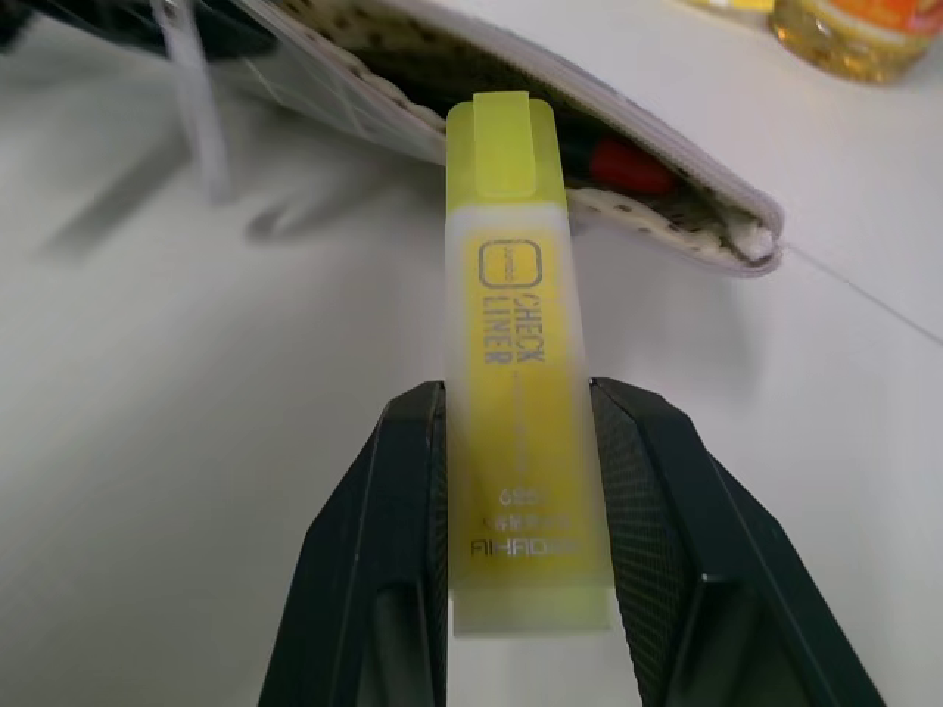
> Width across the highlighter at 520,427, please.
2.2cm.
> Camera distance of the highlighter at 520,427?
8.9cm.
